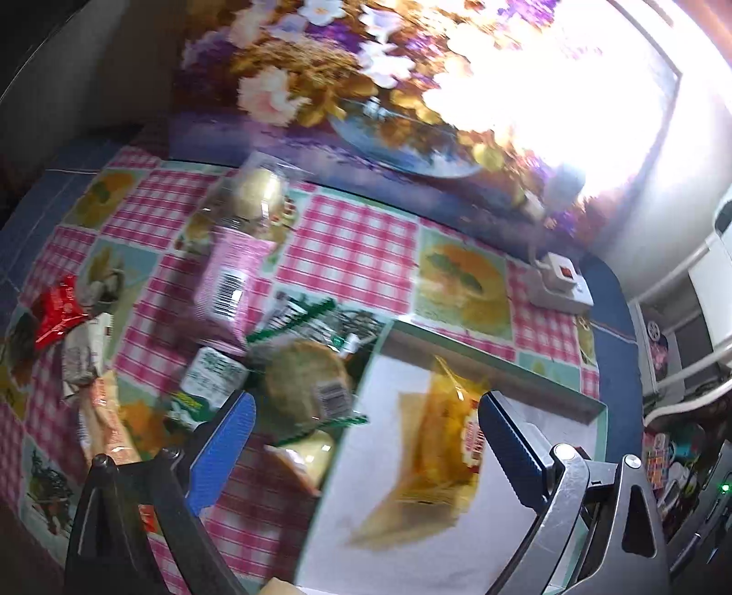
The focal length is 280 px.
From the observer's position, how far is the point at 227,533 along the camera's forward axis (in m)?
0.14

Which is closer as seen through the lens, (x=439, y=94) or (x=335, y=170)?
(x=439, y=94)

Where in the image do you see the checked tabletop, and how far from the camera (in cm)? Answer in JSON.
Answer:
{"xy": [347, 247], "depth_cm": 27.0}

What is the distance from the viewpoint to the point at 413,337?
0.728 feet

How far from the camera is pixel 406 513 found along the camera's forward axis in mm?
175

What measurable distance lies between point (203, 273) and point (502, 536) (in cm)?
34.1

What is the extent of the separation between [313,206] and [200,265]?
134 millimetres

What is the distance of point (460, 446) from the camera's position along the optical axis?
163mm

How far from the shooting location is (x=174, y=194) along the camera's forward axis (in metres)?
0.26

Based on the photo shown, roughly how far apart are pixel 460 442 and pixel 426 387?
0.07 meters

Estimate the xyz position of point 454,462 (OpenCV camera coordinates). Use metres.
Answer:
(0.059, 0.098, 0.161)

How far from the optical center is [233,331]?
0.608 ft

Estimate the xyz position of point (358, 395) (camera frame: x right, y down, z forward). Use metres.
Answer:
(-0.004, 0.053, 0.180)

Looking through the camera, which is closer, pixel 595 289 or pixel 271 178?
pixel 271 178

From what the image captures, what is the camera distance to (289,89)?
217 millimetres

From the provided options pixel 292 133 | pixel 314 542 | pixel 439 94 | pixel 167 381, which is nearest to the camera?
pixel 314 542

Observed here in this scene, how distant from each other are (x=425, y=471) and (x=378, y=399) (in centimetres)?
6.8

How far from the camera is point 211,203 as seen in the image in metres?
0.26
